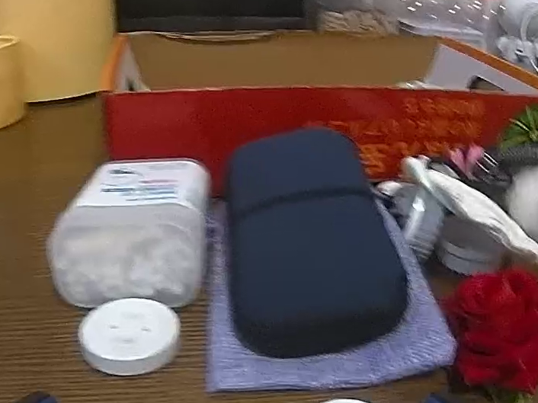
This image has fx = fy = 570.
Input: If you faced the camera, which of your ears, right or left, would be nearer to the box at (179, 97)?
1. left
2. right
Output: 2
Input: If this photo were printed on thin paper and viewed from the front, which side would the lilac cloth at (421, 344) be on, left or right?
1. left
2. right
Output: 2
